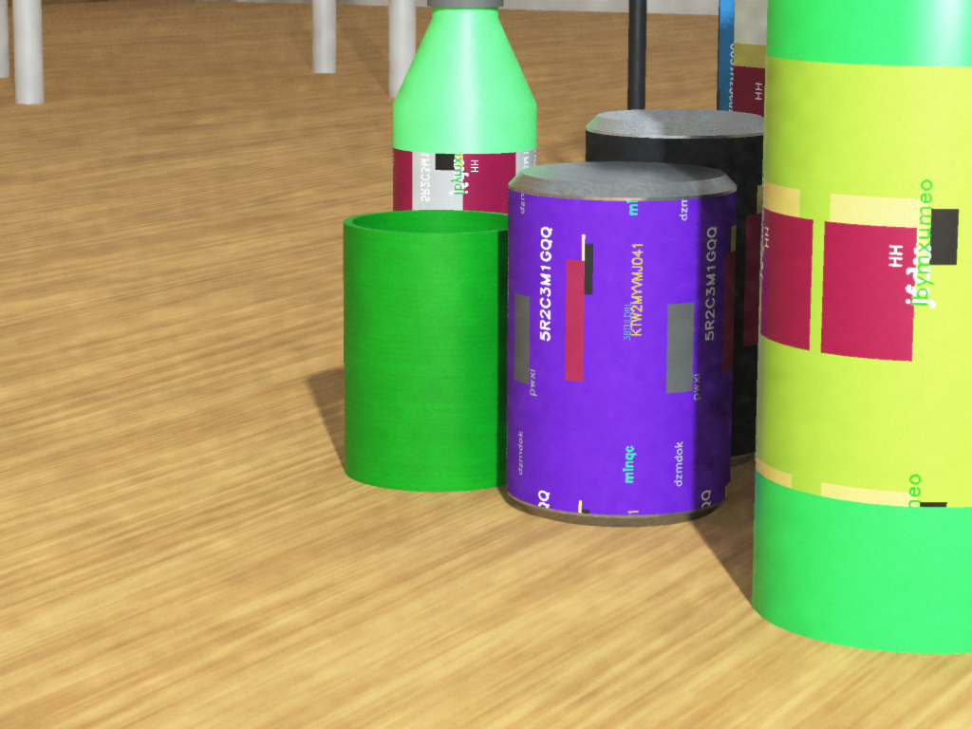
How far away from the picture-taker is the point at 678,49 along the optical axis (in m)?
3.37

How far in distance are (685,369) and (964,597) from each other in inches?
5.99

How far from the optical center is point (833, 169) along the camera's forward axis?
25.03 inches

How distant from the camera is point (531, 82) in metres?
2.74

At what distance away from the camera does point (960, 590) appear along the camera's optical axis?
0.65 metres

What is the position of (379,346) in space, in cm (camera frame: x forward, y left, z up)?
(82.1, 3.6, 0.6)

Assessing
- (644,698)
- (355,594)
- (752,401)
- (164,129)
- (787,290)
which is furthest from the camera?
(164,129)

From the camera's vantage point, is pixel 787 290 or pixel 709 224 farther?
pixel 709 224

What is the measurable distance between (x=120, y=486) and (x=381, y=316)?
10.7 cm

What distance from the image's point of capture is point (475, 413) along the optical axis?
822 mm

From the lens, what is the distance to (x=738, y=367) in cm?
85.2

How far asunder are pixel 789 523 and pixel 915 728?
3.50 inches

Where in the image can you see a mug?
(425, 349)

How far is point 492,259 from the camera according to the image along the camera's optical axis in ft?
2.68

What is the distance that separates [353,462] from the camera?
2.755 feet

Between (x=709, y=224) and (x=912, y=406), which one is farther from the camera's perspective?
(x=709, y=224)

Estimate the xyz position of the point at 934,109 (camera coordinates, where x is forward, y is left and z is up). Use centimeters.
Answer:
(62.2, -11.4, 6.5)

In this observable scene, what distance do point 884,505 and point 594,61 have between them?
98.70 inches
